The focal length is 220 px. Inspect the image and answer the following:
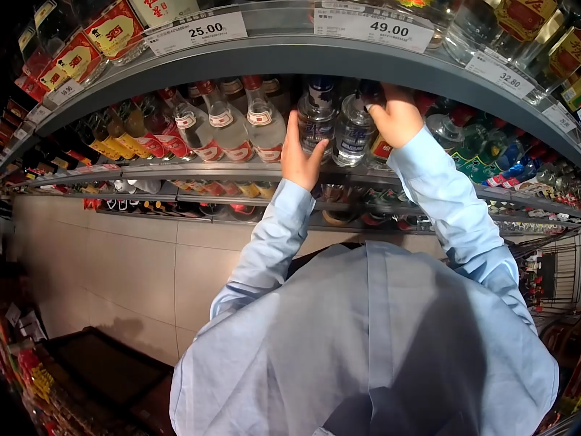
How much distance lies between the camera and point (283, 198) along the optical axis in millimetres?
357

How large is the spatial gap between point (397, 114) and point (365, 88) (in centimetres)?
7.2

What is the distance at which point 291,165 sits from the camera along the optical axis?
1.156ft

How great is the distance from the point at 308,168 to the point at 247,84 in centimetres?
16.4

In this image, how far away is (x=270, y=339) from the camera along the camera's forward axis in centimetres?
18.4

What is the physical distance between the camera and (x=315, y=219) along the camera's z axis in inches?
48.77

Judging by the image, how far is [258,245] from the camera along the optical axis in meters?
0.36

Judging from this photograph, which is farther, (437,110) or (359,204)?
(359,204)

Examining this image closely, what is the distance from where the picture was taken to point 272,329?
193 mm

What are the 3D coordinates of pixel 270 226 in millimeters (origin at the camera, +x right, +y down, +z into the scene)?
(-32, 13, 358)

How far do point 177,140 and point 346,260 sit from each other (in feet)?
1.35

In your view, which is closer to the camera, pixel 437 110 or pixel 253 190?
pixel 437 110

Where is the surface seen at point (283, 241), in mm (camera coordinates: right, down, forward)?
(-12, 39, 362)

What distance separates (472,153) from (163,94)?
1.899ft

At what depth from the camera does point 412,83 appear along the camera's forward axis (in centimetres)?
20.8

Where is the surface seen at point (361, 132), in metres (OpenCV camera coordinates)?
(0.116, -0.142, 0.338)

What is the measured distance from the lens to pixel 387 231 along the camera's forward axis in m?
1.11

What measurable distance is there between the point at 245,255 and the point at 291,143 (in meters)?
0.20

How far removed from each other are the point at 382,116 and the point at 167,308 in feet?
5.42

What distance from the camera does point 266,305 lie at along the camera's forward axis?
21.6 cm
